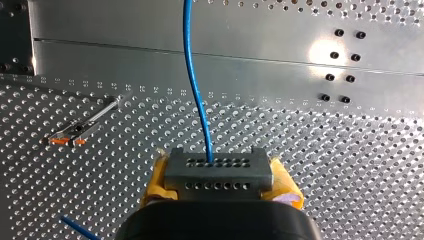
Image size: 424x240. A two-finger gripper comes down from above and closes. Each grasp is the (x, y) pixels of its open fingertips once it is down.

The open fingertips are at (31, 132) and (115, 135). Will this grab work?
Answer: Yes

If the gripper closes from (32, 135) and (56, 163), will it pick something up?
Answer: No

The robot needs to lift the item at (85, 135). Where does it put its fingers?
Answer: [[64, 116], [87, 146]]

